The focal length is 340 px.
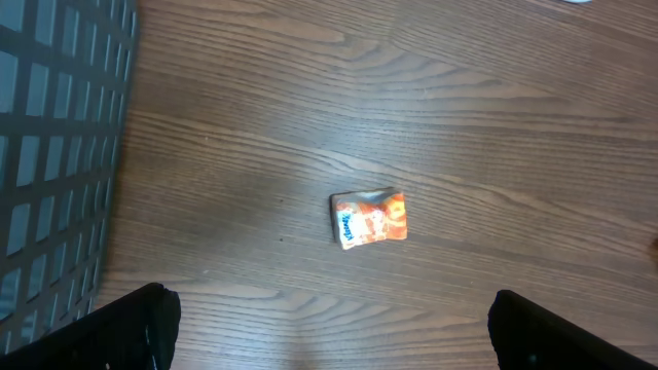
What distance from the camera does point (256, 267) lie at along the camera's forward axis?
362 millimetres

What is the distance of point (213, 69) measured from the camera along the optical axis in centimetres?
33.1

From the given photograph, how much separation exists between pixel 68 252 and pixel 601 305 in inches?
23.35

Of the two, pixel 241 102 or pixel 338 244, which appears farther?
pixel 338 244

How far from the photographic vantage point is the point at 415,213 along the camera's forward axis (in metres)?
0.38

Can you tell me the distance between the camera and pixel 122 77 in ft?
0.95

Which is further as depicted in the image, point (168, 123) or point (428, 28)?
point (428, 28)

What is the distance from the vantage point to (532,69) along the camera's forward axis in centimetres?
38.1

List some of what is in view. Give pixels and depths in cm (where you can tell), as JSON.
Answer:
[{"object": "dark wire basket", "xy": [51, 154]}, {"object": "small orange packet", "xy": [371, 217], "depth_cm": 34.1}]

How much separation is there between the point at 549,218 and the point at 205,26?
447mm

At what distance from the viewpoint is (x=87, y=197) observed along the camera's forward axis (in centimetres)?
25.5

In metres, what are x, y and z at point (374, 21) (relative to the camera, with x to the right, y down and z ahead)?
(0.046, -0.173, 0.348)

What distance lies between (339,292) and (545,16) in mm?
391

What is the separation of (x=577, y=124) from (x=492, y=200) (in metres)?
0.14

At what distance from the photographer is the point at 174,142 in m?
0.33

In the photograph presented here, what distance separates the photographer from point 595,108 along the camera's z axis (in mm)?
399

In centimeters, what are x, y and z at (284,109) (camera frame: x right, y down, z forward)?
(-4.8, -7.9, 34.6)
